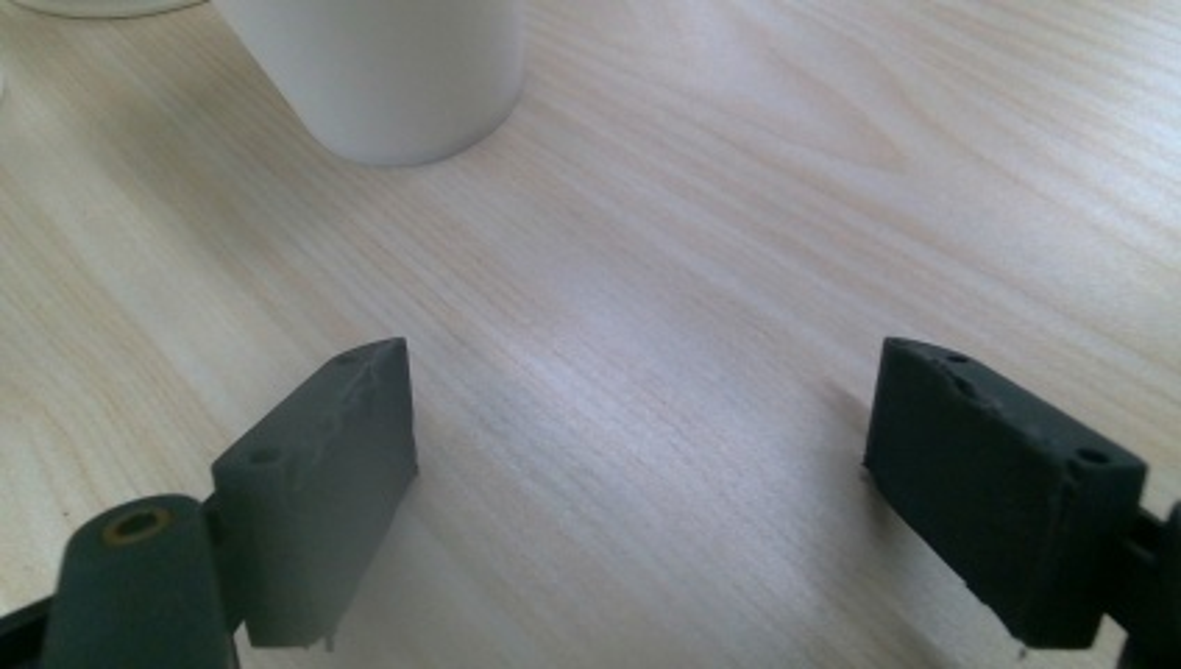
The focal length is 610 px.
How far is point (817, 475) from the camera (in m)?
0.105
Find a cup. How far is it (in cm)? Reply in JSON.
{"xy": [396, 73], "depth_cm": 11.5}
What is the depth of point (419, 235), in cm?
12.9
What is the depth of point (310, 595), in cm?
6.4
